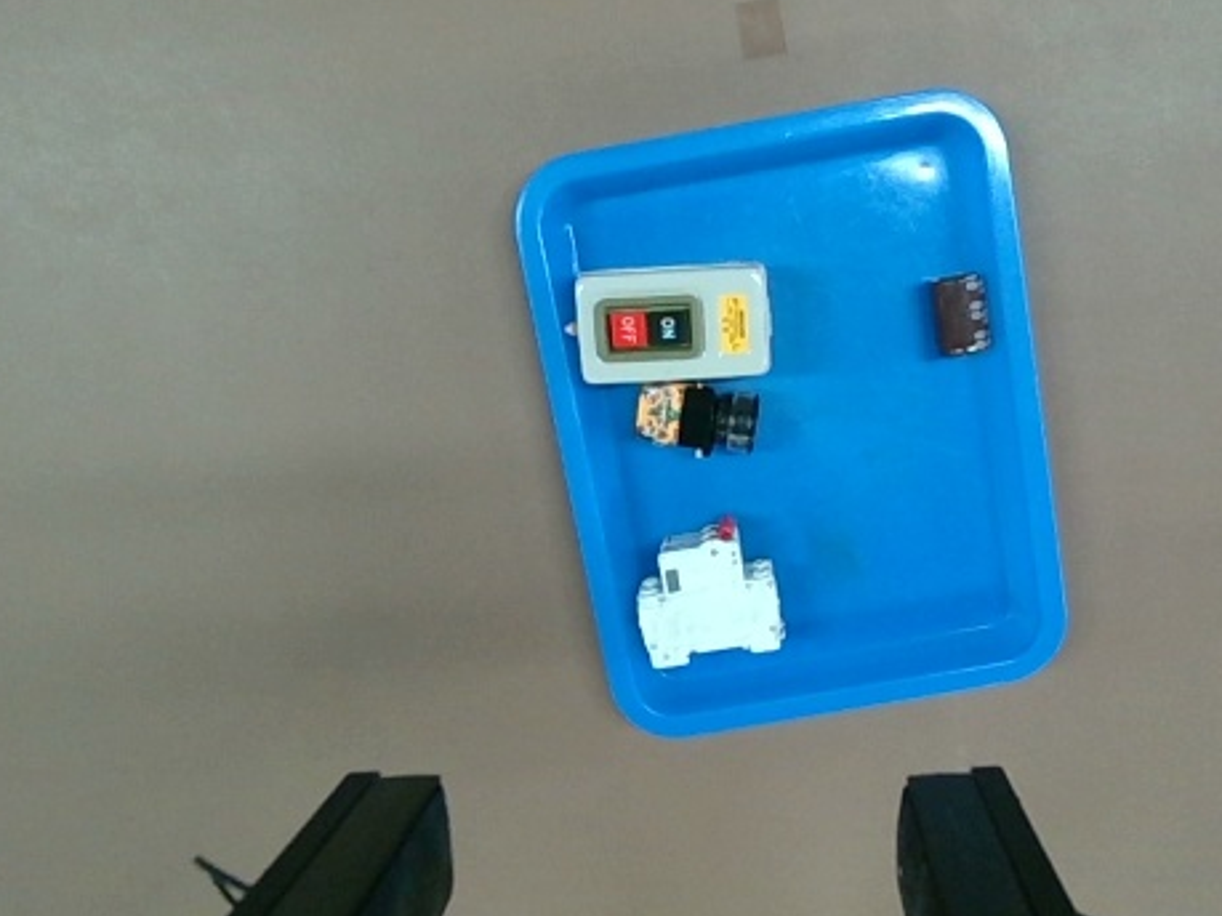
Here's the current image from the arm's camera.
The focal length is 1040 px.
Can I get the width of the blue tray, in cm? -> about 26.5cm
